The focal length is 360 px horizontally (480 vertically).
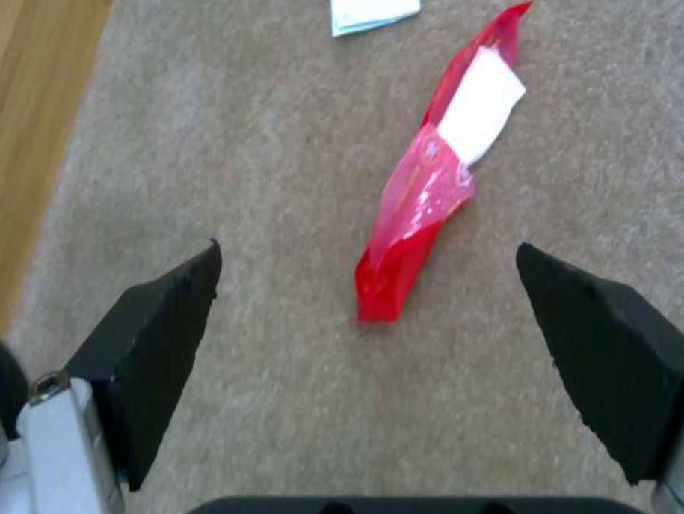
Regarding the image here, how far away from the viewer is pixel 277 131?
15.03 inches

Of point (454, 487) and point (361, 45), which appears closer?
point (454, 487)

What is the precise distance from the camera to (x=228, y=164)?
395mm

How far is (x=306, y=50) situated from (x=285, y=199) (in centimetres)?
13.0

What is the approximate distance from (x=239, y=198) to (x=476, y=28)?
0.261m

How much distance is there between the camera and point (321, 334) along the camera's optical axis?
1.046 feet

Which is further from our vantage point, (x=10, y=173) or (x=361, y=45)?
(x=10, y=173)

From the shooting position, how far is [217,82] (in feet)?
1.409

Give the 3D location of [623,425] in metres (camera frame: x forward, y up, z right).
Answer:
(0.081, -0.029, 0.064)

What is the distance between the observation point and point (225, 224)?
38.0cm

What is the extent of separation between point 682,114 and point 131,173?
0.542 m

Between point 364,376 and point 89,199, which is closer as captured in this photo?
point 364,376

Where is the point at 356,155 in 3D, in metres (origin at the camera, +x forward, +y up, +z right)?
(0.343, 0.072, 0.014)

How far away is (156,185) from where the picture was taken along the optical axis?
42.7cm

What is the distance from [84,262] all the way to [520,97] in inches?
19.68

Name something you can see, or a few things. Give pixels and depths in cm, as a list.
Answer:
- wrapper [423,192]: 27.1 cm

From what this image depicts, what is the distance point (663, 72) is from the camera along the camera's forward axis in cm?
27.0

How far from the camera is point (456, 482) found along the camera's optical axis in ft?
0.859
